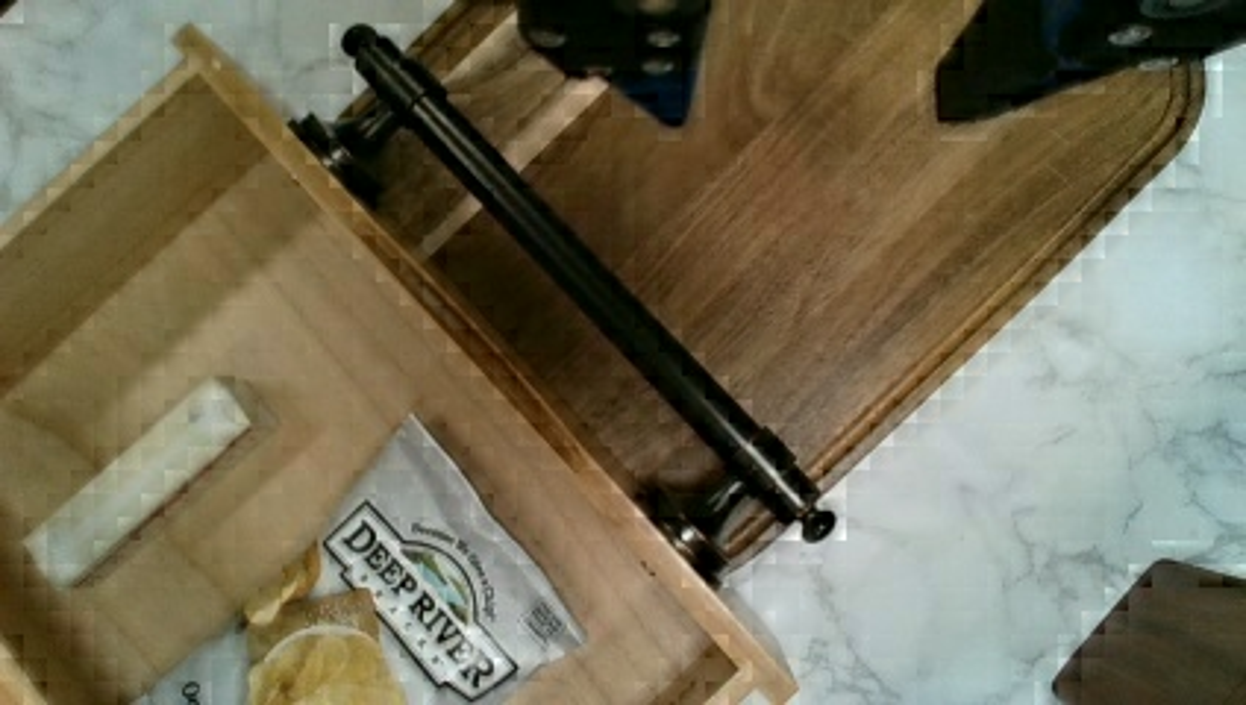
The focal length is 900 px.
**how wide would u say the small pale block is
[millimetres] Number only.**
31

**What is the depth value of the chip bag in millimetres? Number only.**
404

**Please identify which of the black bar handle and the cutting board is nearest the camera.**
black bar handle

